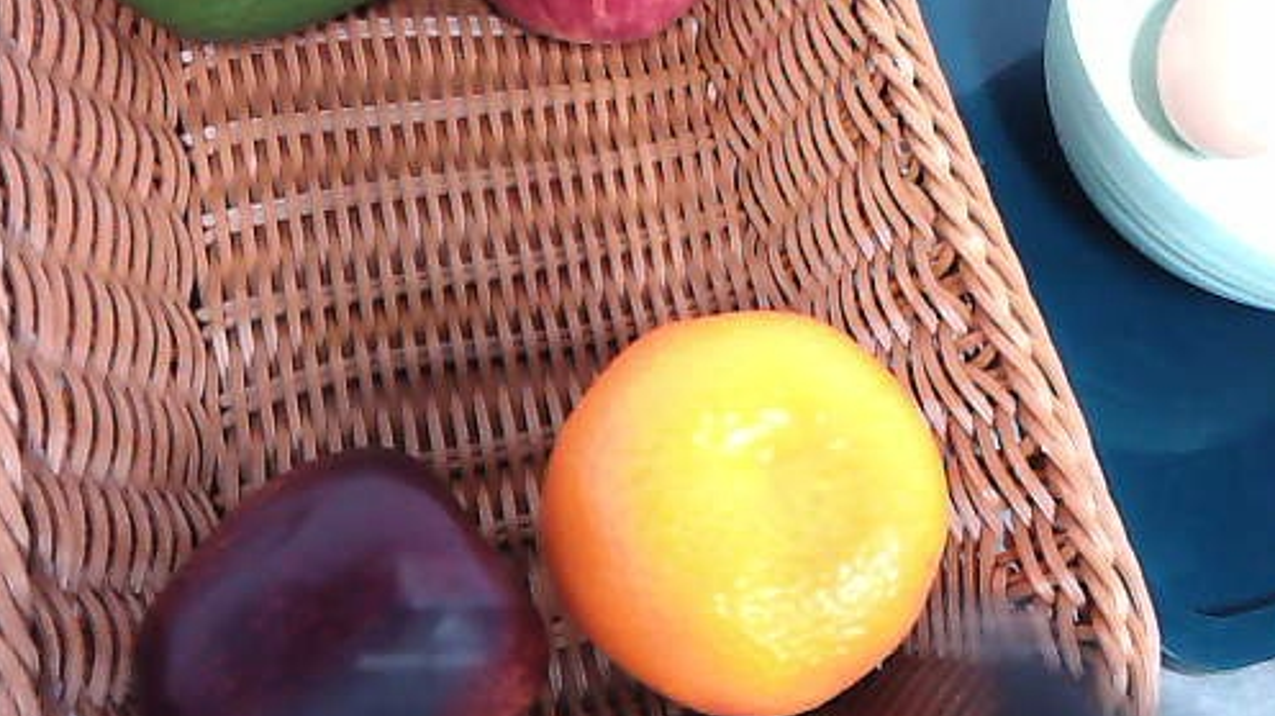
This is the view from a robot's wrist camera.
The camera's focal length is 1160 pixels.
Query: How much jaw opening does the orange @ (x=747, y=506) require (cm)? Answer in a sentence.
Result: The true width of the orange @ (x=747, y=506) is 7.2 cm.
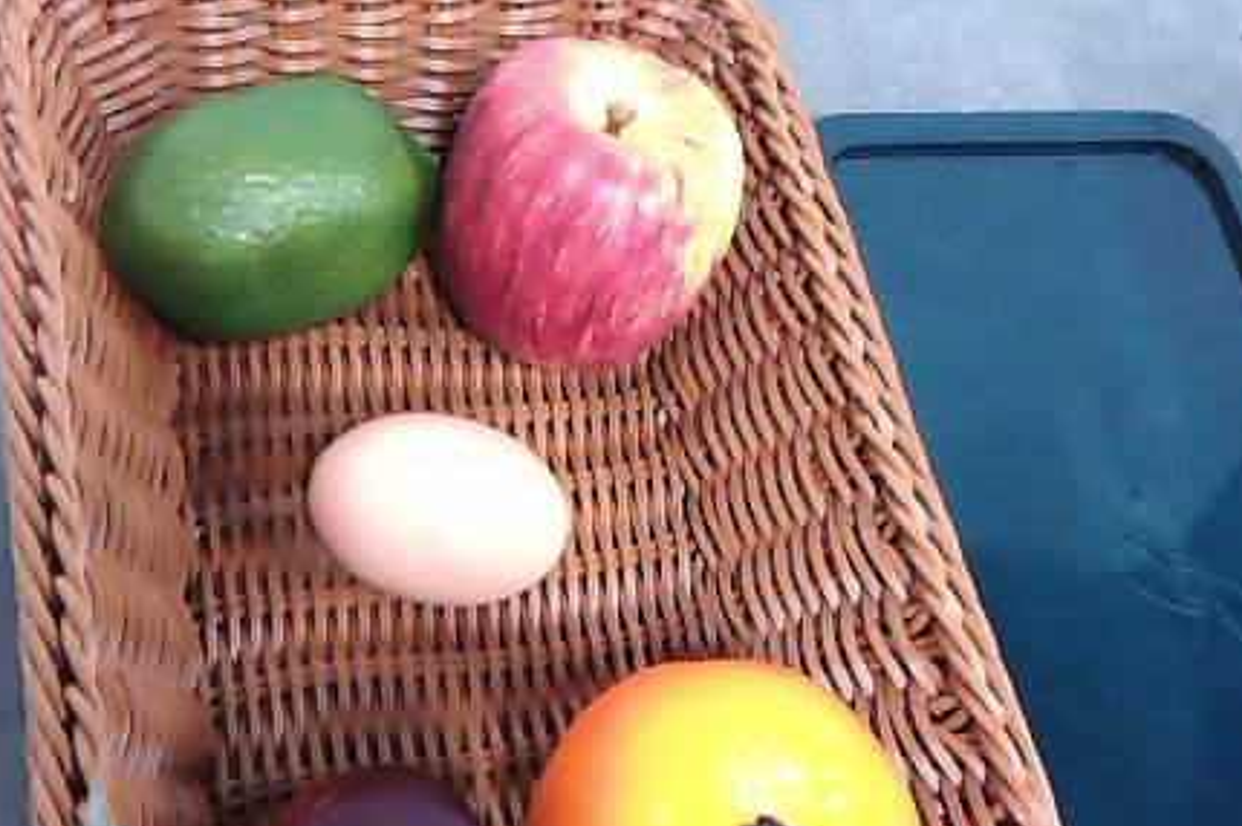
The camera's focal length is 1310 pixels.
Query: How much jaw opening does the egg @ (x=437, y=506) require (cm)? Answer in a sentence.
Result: The true width of the egg @ (x=437, y=506) is 5.9 cm.
